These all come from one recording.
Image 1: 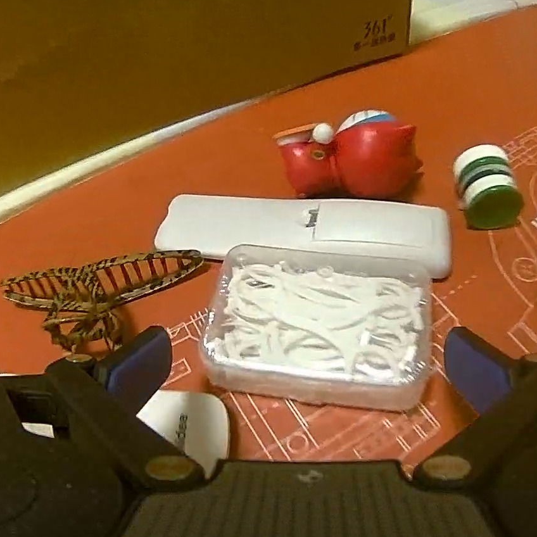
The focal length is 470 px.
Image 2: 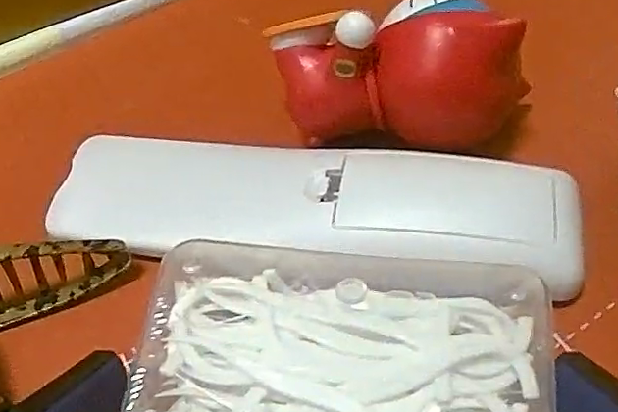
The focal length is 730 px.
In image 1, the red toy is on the right.
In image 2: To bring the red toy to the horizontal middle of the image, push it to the left.
